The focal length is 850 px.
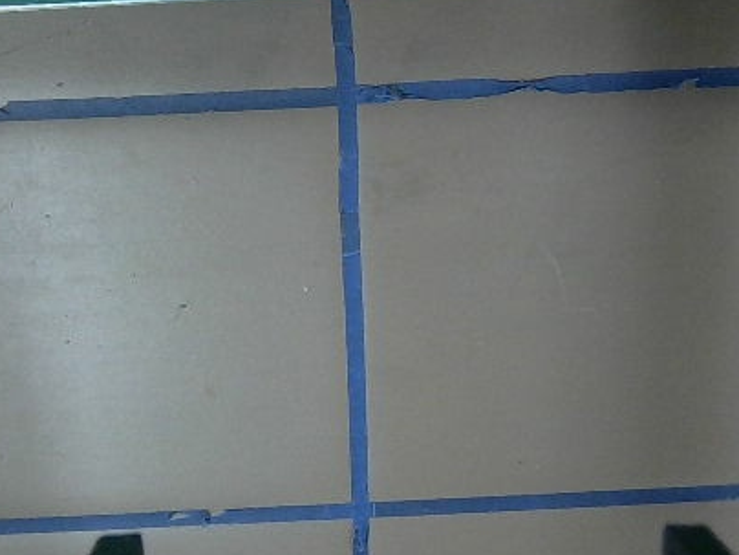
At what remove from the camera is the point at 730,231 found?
466mm

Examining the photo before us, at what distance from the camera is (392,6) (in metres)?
0.424

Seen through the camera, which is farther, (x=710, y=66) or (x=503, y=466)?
(x=503, y=466)

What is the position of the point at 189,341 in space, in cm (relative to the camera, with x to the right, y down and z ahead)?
(-10.0, 3.5, 46.8)

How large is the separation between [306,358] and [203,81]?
160 millimetres

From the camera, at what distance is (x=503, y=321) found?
47.4cm

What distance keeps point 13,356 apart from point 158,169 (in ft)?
0.442

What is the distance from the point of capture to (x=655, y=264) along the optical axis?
469 millimetres

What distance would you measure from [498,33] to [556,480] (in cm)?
25.7

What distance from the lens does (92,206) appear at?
44.4cm

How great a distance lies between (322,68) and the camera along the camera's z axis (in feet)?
1.413

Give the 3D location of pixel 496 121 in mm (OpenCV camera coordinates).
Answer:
(66, -82, 443)

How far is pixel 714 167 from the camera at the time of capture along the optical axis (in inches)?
17.95

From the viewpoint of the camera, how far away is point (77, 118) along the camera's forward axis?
0.431m

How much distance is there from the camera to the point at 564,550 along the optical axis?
0.516m

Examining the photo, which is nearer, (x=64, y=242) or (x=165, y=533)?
(x=64, y=242)

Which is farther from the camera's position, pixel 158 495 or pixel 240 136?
pixel 158 495

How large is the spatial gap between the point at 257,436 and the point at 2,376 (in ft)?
0.479

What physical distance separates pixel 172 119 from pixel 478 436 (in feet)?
0.806

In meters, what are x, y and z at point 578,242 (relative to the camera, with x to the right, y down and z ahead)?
(0.114, -0.019, 0.464)

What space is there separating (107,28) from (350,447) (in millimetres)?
264
